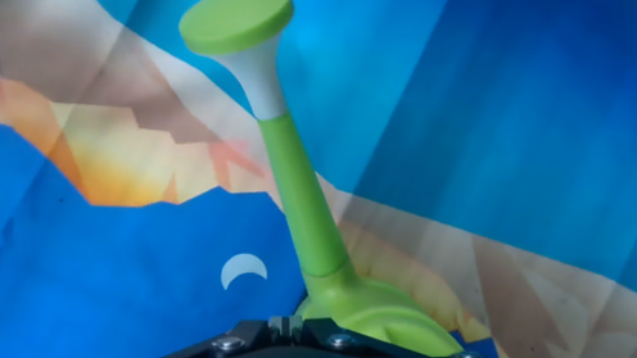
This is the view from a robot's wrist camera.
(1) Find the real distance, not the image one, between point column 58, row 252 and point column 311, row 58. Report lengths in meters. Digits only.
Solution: 0.252
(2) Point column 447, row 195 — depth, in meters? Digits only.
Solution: 0.486
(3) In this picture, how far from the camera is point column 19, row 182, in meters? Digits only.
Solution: 0.443
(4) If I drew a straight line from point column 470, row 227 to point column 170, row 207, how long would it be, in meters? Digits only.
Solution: 0.247
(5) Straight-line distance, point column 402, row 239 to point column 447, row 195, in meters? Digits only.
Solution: 0.052
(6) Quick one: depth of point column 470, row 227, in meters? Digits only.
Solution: 0.489
